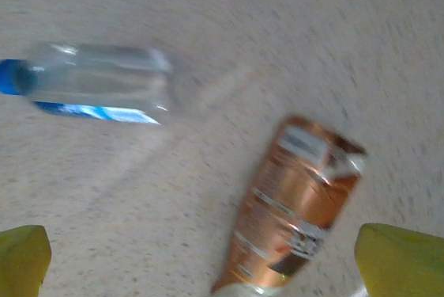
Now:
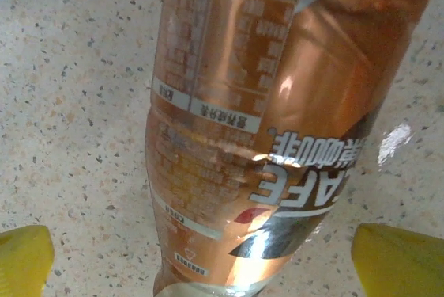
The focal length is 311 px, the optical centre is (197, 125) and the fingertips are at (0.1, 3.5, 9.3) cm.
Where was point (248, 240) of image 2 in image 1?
[277, 260]
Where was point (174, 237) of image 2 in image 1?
[241, 256]
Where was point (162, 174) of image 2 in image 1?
[247, 224]
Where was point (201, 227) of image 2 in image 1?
[258, 250]
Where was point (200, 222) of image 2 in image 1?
[259, 248]
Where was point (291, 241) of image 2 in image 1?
[294, 268]
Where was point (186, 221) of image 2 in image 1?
[252, 247]
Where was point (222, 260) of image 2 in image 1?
[262, 269]
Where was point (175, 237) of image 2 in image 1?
[243, 256]
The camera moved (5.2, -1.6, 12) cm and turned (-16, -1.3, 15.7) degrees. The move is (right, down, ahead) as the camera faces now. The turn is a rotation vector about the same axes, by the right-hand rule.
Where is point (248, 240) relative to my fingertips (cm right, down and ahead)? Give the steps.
In image 1: (277, 260)
Lens distortion: small
Corrected for the turn = (277, 260) rotated by (16, 1.3, -15.7) degrees = (299, 142)
Parallax in y = 142 - 240 = -98 px
Pixels from centre = 142 - 125 = 17 px
Depth = (focal length × move down - pixels from centre × move ahead) / parallax = (311 × (-1.6) - 17 × 12) / (-98) = (-497.6 - 204) / (-98) = -701.6 / (-98) = 7.2 cm
Right of the camera = (x - centre x) × depth / focal length = (248 - 197) × 7.2 / 311 = 1.2 cm
Down from the camera = (y - centre y) × depth / focal length = (240 - 125) × 7.2 / 311 = 2.7 cm
Offset = (right, down, depth) - fingertips = (1.2, 2.7, 7.2) - (0.1, 3.5, 9.3) = (1.1, -0.8, -2.1) cm
Between the fingers? maybe
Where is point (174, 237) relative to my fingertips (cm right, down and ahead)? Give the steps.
In image 1: (241, 256)
Lens distortion: small
Corrected for the turn = (241, 256) rotated by (16, 1.3, -15.7) degrees = (265, 147)
Parallax in x = 265 - 174 = 91 px
Pixels from centre = 265 - 197 = 68 px
Depth = (focal length × move right - pixels from centre × move ahead) / parallax = (311 × 5.2 - 68 × 12) / 91 = (1617.2 - 816) / 91 = 801.2 / 91 = 8.8 cm
Right of the camera = (x - centre x) × depth / focal length = (174 - 197) × 8.8 / 311 = -0.7 cm
Down from the camera = (y - centre y) × depth / focal length = (237 - 125) × 8.8 / 311 = 3.2 cm
Offset = (right, down, depth) - fingertips = (-0.7, 3.2, 8.8) - (0.1, 3.5, 9.3) = (-0.8, -0.3, -0.5) cm
Between the fingers? yes
